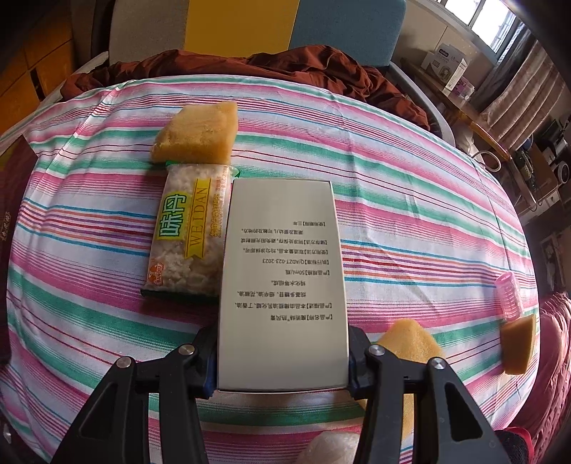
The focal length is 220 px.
Question: I need the actual distance from the point at (287, 99) to the point at (430, 165), not the on-screen one. Measure in centimetres. Leave out the unit.
Answer: 21.8

Question: What's the z-distance of the point at (430, 165) from the camera? Measure in centimetres. Leave out the unit.
Answer: 24.4

Question: Need depth of the point at (146, 200) from the camera. Measure in centimetres. Leave out the unit.
Answer: 14.6

Question: Out of the point at (426, 223) and the point at (393, 154), which one is the farther away?
Answer: point at (393, 154)

Question: What distance is the point at (287, 99) from the camera at? Measure in centimetres. Leave out the unit.
Answer: 23.1

Question: Camera-to-point at (198, 81) range? Measure in centimetres. Leave out the unit.
Answer: 22.5

Question: Estimate the camera's range to the point at (357, 418). Measure in centimetres. Leave out the unit.
Answer: 11.1

Question: Compute the norm of the vector from the point at (146, 200) to the point at (357, 418). Measure in centimetres. Leave out the unit.
Answer: 22.5

